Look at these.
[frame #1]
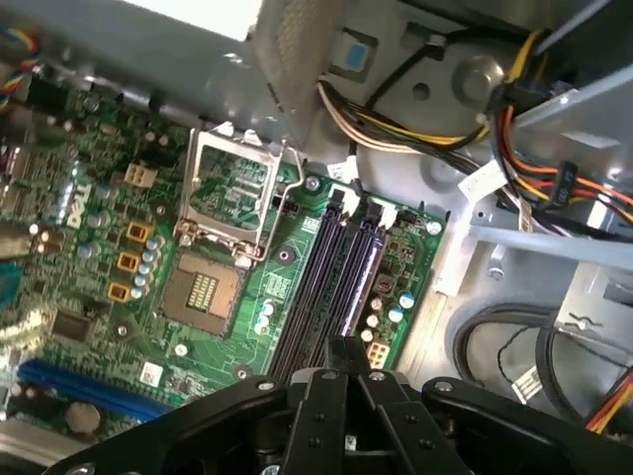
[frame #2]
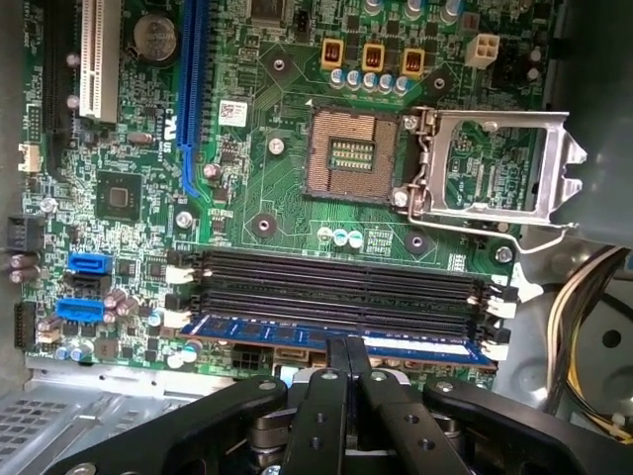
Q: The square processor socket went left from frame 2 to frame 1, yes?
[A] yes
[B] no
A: A
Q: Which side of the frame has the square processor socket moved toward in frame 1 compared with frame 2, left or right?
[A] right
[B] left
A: B
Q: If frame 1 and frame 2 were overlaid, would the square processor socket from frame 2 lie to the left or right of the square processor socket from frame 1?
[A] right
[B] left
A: A
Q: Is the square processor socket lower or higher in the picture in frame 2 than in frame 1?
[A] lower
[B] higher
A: B
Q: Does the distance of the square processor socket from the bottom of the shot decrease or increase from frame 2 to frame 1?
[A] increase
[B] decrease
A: B
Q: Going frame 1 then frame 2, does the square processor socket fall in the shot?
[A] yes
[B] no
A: B
